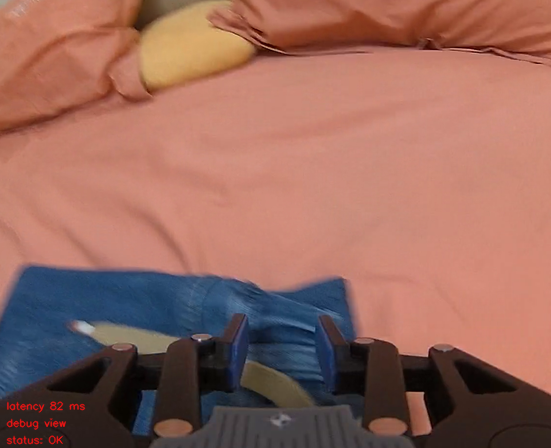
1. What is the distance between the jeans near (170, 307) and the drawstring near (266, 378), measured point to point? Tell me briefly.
Just about 7.0cm.
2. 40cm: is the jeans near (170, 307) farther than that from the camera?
nope
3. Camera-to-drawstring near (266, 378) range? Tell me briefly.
15.0cm, roughly.
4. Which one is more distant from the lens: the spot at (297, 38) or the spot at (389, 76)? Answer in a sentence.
The spot at (297, 38) sits farther back.
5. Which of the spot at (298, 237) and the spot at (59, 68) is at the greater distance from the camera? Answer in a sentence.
I'd go with the spot at (59, 68).
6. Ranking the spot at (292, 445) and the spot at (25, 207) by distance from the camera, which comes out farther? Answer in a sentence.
It's the spot at (25, 207).
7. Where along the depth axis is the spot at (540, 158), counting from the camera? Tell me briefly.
29.7cm from the camera.
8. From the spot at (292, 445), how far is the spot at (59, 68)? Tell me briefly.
Around 68.7cm, point to point.
